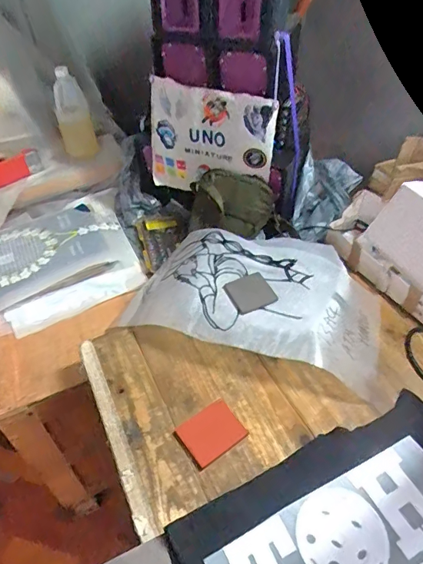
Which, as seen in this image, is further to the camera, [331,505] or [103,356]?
[103,356]

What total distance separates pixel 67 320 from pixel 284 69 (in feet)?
2.295

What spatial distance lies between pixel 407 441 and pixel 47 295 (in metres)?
0.796

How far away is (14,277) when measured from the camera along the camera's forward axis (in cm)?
99.9

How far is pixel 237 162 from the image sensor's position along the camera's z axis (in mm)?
962

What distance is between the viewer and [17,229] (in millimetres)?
1108

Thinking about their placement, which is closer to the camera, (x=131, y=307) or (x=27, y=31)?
(x=131, y=307)

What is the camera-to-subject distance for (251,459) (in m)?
0.659

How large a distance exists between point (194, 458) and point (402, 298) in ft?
1.689

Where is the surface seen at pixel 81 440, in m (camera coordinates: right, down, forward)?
(-0.292, 0.356, 0.965)

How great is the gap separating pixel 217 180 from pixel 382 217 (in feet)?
2.410

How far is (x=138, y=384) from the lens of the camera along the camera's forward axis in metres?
0.760

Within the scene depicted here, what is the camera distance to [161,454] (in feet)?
2.189

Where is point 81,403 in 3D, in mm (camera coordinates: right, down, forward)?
(-266, 249, 886)

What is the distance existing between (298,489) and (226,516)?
89mm

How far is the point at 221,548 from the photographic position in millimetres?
463

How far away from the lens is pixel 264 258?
86.8 centimetres

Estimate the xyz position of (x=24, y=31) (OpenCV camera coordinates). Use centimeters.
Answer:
(-53.7, -72.0, 123.6)

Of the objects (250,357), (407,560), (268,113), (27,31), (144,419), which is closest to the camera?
(407,560)

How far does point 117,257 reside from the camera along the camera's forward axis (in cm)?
105.7

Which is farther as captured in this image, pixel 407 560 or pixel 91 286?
pixel 91 286

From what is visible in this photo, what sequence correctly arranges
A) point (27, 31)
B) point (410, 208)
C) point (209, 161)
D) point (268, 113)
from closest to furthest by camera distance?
point (410, 208), point (268, 113), point (209, 161), point (27, 31)

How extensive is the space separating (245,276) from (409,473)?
1.449ft
